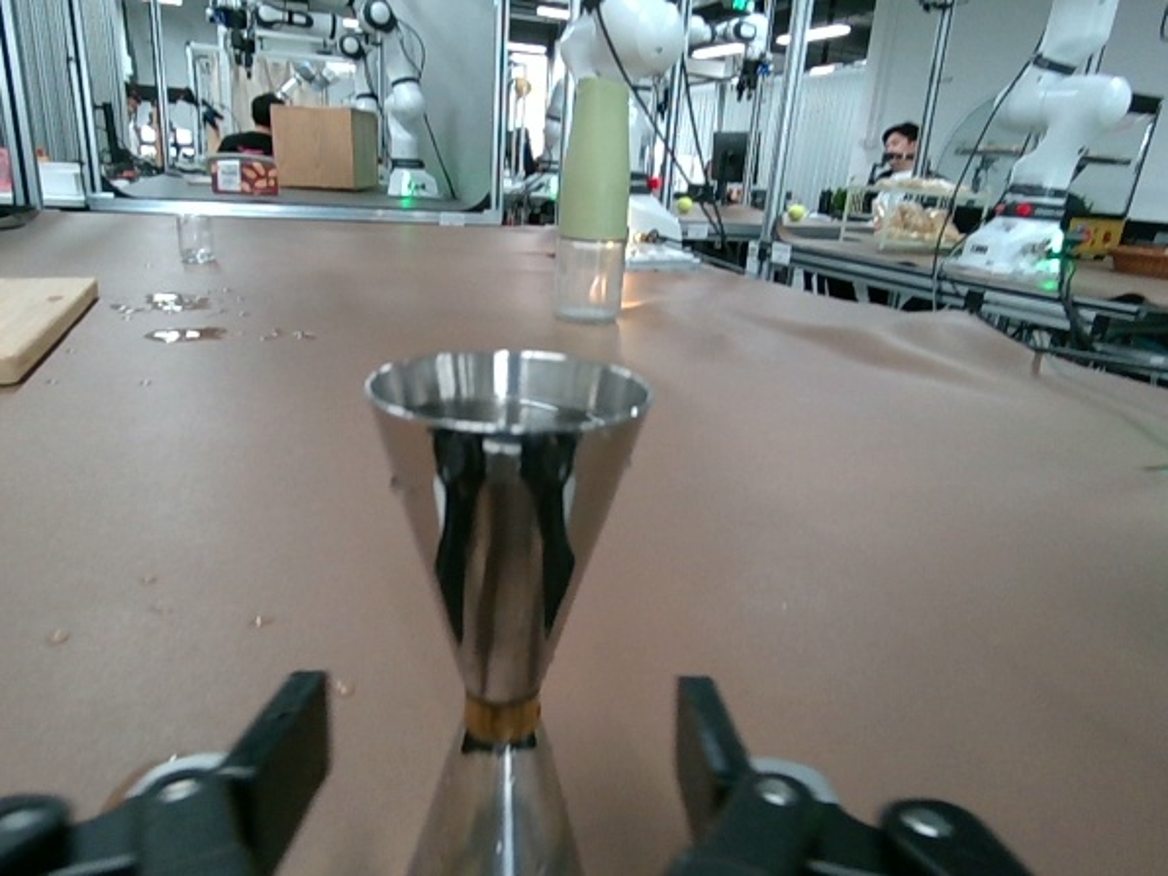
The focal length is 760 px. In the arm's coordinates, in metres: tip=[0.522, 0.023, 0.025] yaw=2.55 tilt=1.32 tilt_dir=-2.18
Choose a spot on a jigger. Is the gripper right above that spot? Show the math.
Jigger: at (508, 443)
Spot straight below the gripper: (504, 711)
Error right in the image ≈ 0.000 m
Error up in the image ≈ -0.020 m, ignoring height (the point only appears above the landing spot because of the viewpoint)
Image right, in the arm's axes = (cos(yaw), sin(yaw)) = (cos(2.55), sin(2.55)) = (-0.830, 0.558)
Image up, in the arm's axes = (-sin(yaw), cos(yaw)) = (-0.558, -0.830)
Move = error right · image right + error up · image up = 0.000 · (-0.830, 0.558) + (-0.020) · (-0.558, -0.830) = (0.011, 0.017) m
New position = tip + move = (0.522, 0.023) + (0.011, 0.017) = (0.533, 0.040) m
Length of the move = √(0.011² + 0.017²) = 0.02025 m
Lined up (within 0.02 m)? 0.02025 ≥ 0.02, so no
